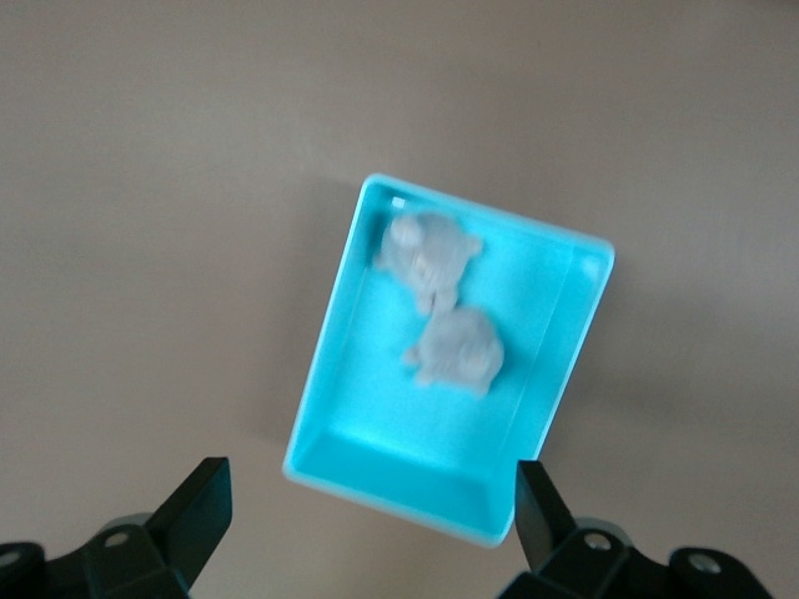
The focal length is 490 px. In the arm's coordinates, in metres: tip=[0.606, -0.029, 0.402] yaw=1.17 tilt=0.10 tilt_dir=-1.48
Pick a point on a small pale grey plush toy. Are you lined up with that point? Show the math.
Small pale grey plush toy: pixel (426, 250)
Spot straight below the gripper: (424, 315)
Error right in the image ≈ 0.005 m
Error up in the image ≈ 0.073 m
Image right, in the arm's axes = (cos(yaw), sin(yaw)) = (cos(1.17), sin(1.17)) = (0.390, 0.921)
Image up, in the arm's axes = (-sin(yaw), cos(yaw)) = (-0.921, 0.390)
Move = error right × image right + error up × image up = 0.005 × (0.390, 0.921) + 0.073 × (-0.921, 0.390) = (-0.065, 0.033) m
New position = tip + move = (0.606, -0.029) + (-0.065, 0.033) = (0.541, 0.004) m
Length of the move = √((-0.065)² + 0.033²) = 0.073 m
Lined up (within 0.02 m)? 0.073 ≥ 0.02, so no
